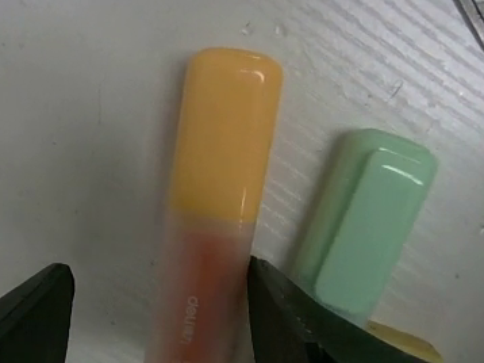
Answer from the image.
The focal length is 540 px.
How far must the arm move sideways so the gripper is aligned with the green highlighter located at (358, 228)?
From here, 52 mm right.
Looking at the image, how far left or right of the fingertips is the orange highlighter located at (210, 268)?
It's 13 mm right.
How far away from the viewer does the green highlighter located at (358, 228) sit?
It's about 140 mm away.
